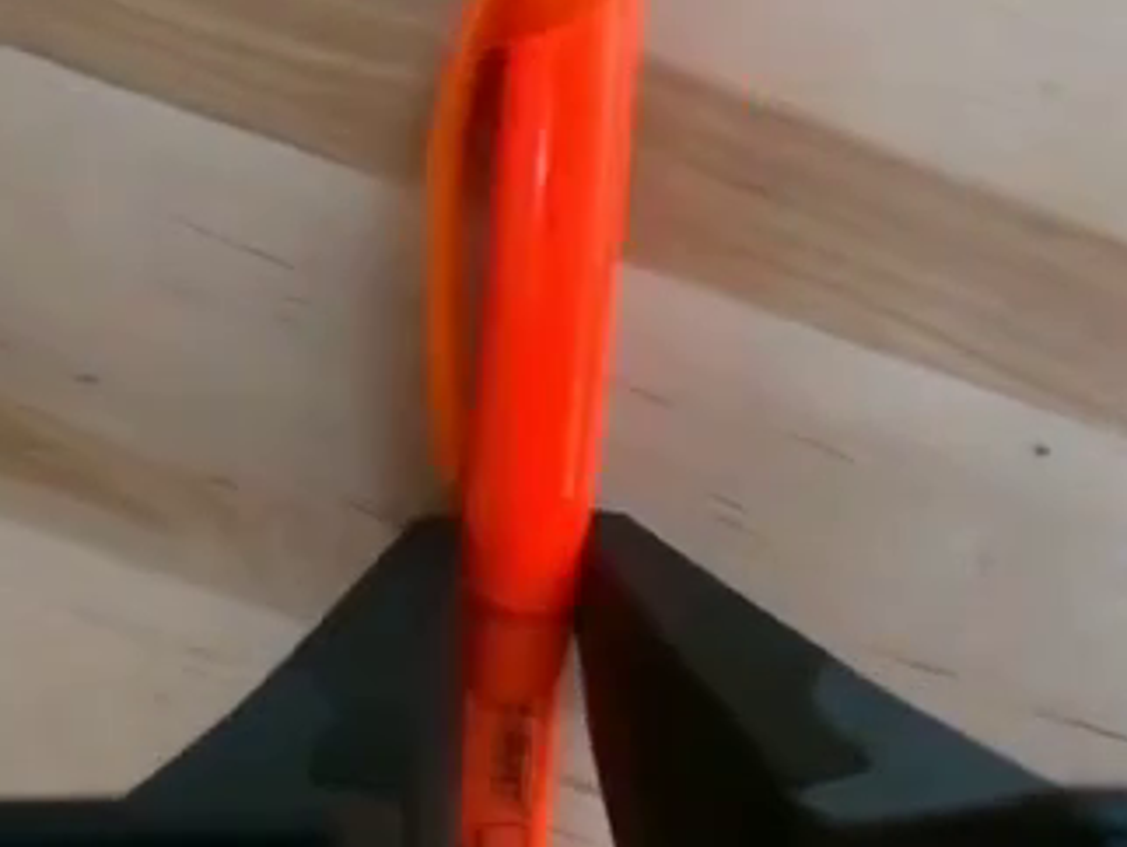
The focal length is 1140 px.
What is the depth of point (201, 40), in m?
0.100
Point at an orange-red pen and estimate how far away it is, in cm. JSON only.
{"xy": [551, 22], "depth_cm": 9.1}
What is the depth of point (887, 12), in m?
0.099
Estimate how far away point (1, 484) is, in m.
0.109
